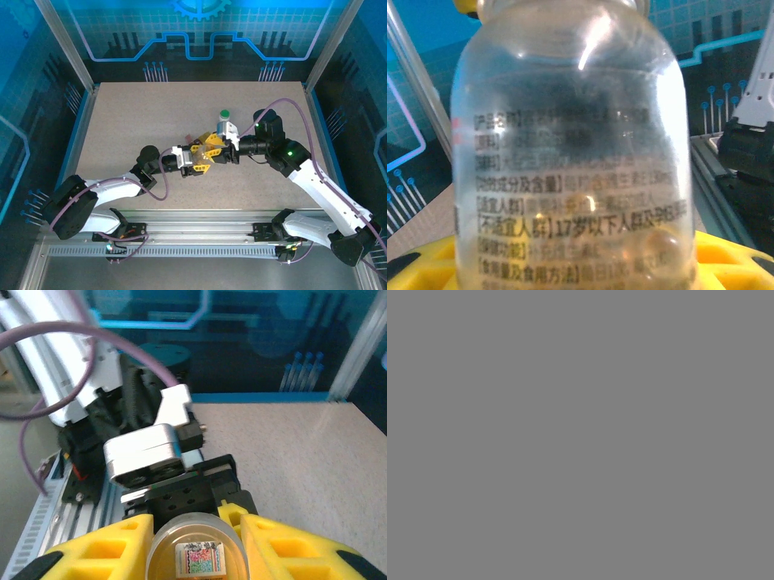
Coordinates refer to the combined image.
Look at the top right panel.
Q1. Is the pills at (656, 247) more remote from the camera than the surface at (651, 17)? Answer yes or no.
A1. no

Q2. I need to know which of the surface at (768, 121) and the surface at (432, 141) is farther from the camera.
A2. Between the surface at (768, 121) and the surface at (432, 141), the more distant from the lens is the surface at (432, 141).

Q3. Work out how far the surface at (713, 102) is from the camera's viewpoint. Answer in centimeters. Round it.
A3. The estimated depth of the surface at (713, 102) from the camera is 61 centimeters.

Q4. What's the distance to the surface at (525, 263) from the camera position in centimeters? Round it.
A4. Relative to the camera, the surface at (525, 263) sits at a depth of 5 centimeters.

